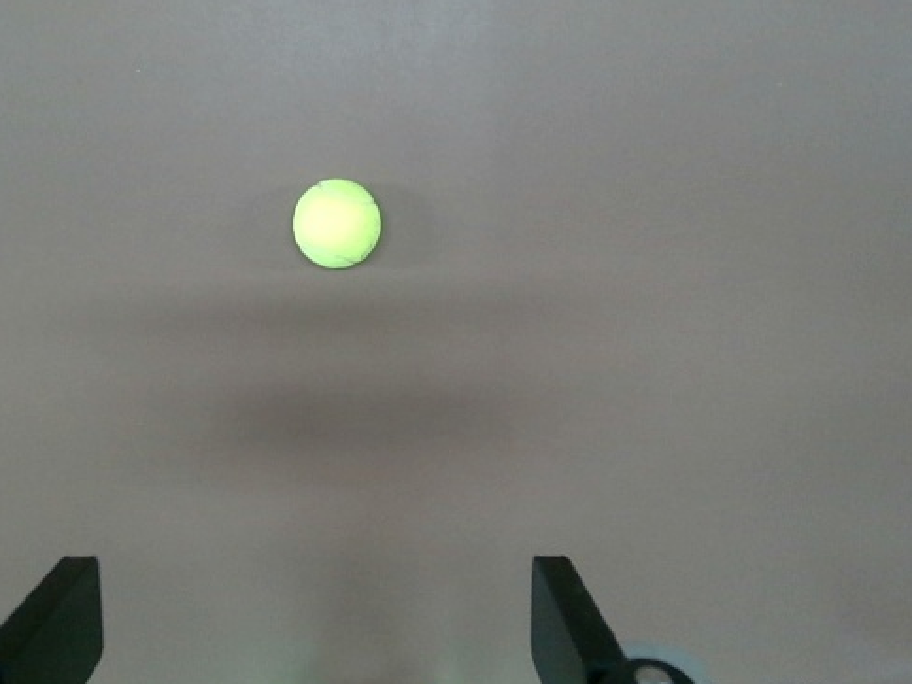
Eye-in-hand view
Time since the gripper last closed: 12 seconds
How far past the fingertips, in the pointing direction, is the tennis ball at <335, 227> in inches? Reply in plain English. 14.7 inches along the approach axis.
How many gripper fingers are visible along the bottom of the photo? Two fingers
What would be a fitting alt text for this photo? A bright yellow-green ball rests on a plain grey surface in front of two dark gripper fingers.
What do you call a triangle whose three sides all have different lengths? A scalene triangle
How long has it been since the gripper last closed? It has been 12 seconds since the gripper last closed.
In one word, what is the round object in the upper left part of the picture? Ball
